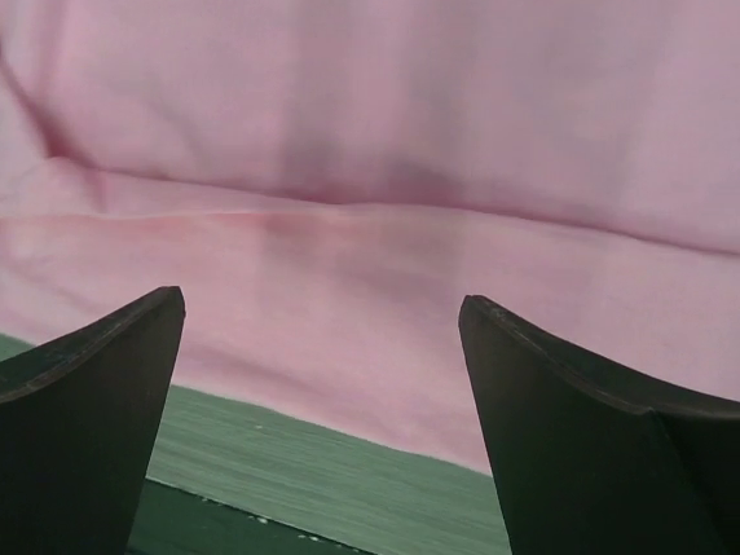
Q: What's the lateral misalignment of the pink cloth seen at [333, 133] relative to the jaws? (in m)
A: 0.005 m to the right
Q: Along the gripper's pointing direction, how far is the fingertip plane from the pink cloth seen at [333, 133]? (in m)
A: 0.100 m
